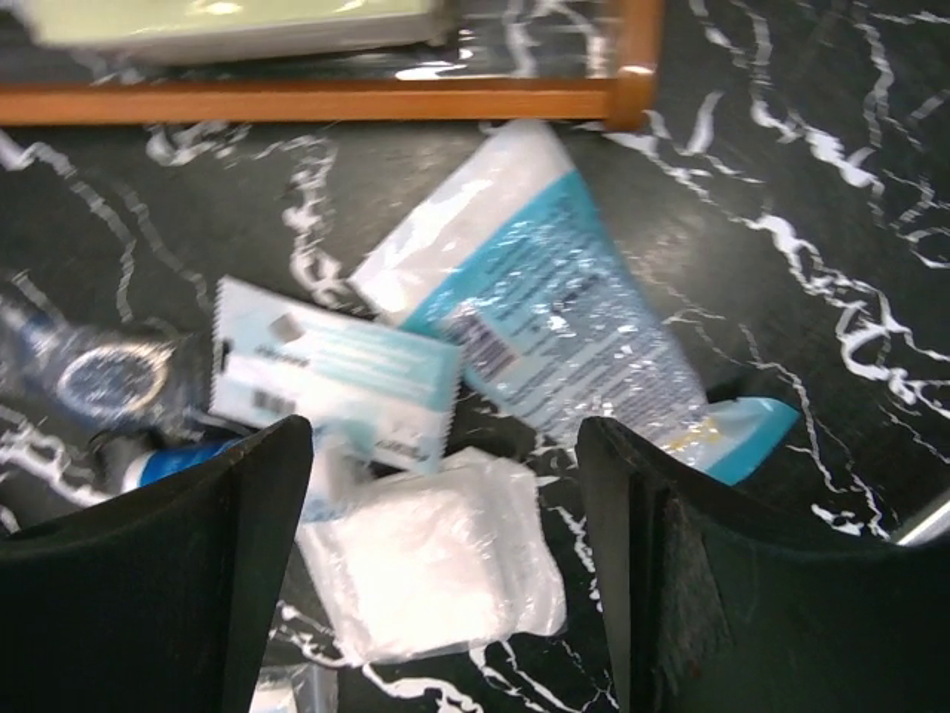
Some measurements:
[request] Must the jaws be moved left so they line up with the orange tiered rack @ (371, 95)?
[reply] yes
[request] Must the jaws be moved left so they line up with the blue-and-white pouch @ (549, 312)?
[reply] no
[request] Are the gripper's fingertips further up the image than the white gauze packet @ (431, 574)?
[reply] yes
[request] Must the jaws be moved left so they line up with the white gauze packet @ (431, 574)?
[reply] yes
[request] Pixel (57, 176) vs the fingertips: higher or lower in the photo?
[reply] higher
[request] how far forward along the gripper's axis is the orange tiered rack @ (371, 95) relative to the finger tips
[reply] 0.102 meters
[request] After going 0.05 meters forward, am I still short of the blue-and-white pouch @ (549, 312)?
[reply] yes
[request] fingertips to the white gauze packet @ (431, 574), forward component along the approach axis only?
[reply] 0.010 meters
